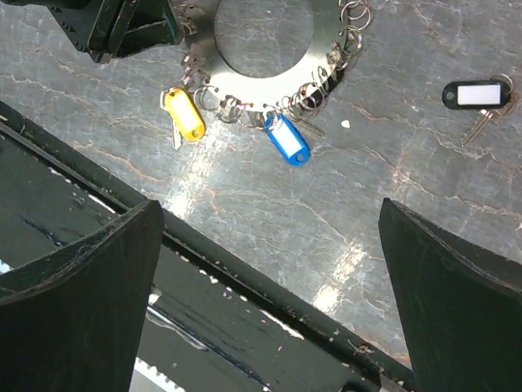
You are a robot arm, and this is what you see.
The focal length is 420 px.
**Question:** In the camera view, does sliding the yellow key near 185,113 toward the black key near 477,93 mean moving it right or left?
**Answer:** right

**Question:** Measuring horizontal pixel position from the image's left edge, is the blue key near 286,137 farther from that edge than the yellow key near 185,113?
**Answer:** yes

**Question:** Suppose the blue key near 286,137 and the black key near 477,93 swapped spots. In the image, which side of the black key near 477,93 would the blue key near 286,137 then be on: left or right?
**Answer:** right

